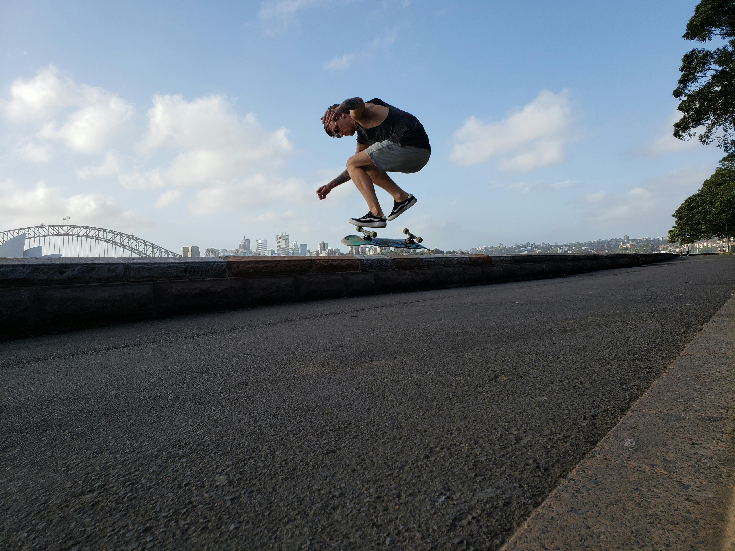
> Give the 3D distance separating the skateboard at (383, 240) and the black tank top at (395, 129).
1.09 metres
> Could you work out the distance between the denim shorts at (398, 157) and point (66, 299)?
2.60 metres
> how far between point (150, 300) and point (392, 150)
2.23 metres
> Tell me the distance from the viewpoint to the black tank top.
3.90 metres
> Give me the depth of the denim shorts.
3.97 metres
